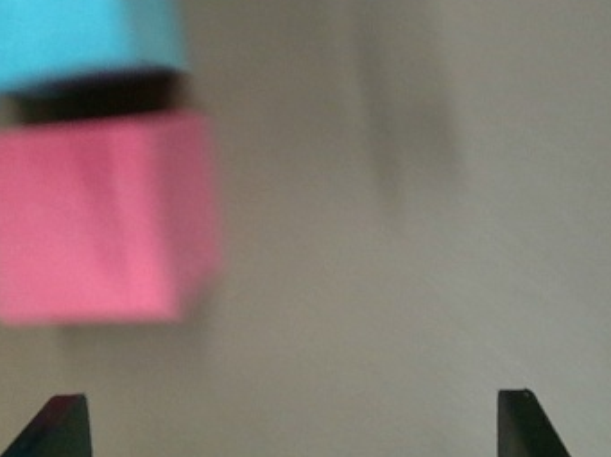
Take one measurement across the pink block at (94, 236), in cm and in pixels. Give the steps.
Physical size ≈ 6.3 cm
Edge pixels: (82, 121), (104, 322)
Size in pixels = √((104 - 82)² + (322 - 121)²) = 202 px
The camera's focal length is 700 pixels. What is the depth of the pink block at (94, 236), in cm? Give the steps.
Distance from the camera = focal length · physical size / size in pixels = 700 · 6.3 / 202 = 21.8 cm
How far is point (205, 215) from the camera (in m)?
0.26
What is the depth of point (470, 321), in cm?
26.8
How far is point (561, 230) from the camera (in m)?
0.26
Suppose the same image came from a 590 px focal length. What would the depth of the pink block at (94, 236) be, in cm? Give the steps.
Distance from the camera = focal length · physical size / size in pixels = 590 · 6.3 / 202 = 18.4 cm
